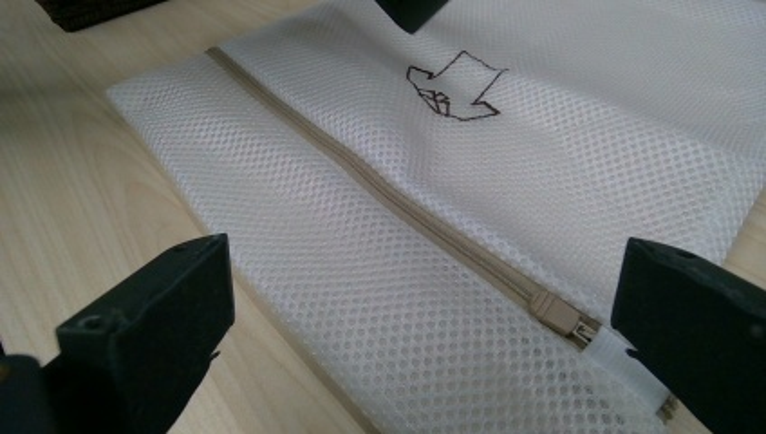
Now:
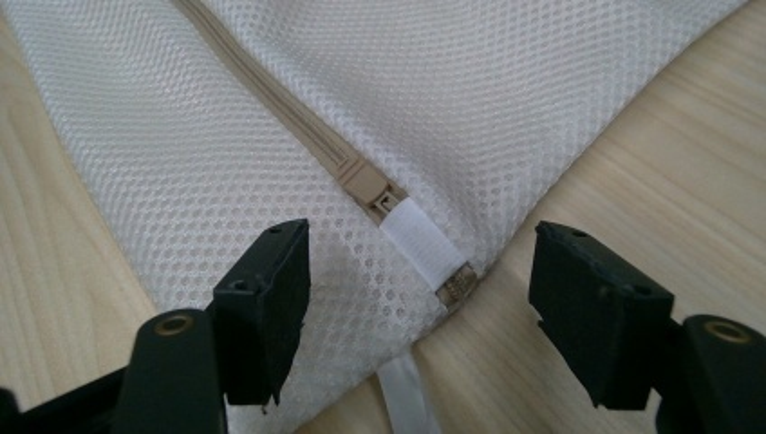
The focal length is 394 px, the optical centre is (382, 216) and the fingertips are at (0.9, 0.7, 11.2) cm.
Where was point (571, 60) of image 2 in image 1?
[682, 196]
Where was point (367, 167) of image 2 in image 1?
[558, 301]
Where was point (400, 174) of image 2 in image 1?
[589, 306]
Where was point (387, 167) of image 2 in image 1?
[575, 299]
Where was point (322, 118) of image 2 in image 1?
[497, 254]
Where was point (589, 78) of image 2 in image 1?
[704, 213]
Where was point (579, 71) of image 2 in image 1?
[693, 206]
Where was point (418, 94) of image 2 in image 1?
[556, 226]
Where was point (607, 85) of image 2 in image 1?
[722, 219]
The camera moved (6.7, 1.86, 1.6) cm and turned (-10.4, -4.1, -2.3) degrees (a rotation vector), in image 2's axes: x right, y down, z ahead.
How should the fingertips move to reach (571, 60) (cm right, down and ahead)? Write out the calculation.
Same point in image 1: (682, 196)
Lens distortion: small
With the camera's turn undone = (682, 196) rotated by (10.4, 4.1, 2.3) degrees = (740, 133)
Disparity in x = 740 − 571 = 169 px
Pixels from centre = 740 − 382 = 358 px
Depth = (focal length × move right − pixels from centre × move ahead) ÷ disparity = (394 × 6.7 − 358 × 1.6) ÷ 169 = (2639.8 − 572.8) ÷ 169 = 2067 ÷ 169 = 12.2 cm
Right of the camera = (x − centre x) × depth ÷ focal length = (571 − 382) × 12.2 ÷ 394 = 5.9 cm
Down from the camera = (y − centre y) × depth ÷ focal length = (60 − 216) × 12.2 ÷ 394 = -4.8 cm
Offset = (right, down, depth) − fingertips = (5.9, -4.8, 12.2) − (0.9, 0.7, 11.2) = (5.0, -5.5, 1.0) cm
Would closing now pinch that exact spot? no
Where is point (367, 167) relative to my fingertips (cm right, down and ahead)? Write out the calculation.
Same point in image 1: (558, 301)
Lens distortion: small
With the camera's turn undone = (558, 301) rotated by (10.4, 4.1, 2.3) degrees = (586, 237)
Disparity in x = 586 − 367 = 219 px
Pixels from centre = 586 − 382 = 204 px
Depth = (focal length × move right − pixels from centre × move ahead) ÷ disparity = (394 × 6.7 − 204 × 1.6) ÷ 219 = (2639.8 − 326.4) ÷ 219 = 2313.4 ÷ 219 = 10.6 cm
Right of the camera = (x − centre x) × depth ÷ focal length = (367 − 382) × 10.6 ÷ 394 = -0.4 cm
Down from the camera = (y − centre y) × depth ÷ focal length = (167 − 216) × 10.6 ÷ 394 = -1.3 cm
Offset = (right, down, depth) − fingertips = (-0.4, -1.3, 10.6) − (0.9, 0.7, 11.2) = (-1.3, -2.0, -0.6) cm
Would closing now pinch that exact spot? no
